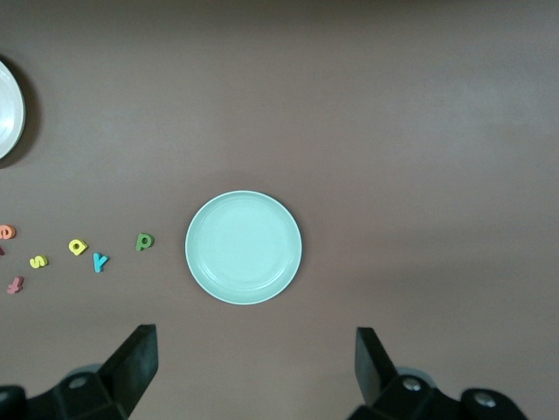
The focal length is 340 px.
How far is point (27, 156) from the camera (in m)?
0.577
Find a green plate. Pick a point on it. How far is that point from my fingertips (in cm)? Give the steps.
Where the fingertips would meet: at (259, 334), depth: about 16.4 cm
Green plate: at (244, 247), depth: about 60.0 cm
Ahead = object depth - fingertip depth = 60.0 - 16.4 = 43.6 cm
Right of the fingertips: about -5.4 cm
Down from the fingertips: about 0.4 cm
Distance = sqrt(ahead^2 + right^2 + down^2) = sqrt(43.6^2 + (-5.4)^2 + 0.4^2) = 43.9 cm
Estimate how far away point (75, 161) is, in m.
0.580
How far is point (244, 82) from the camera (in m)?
0.569
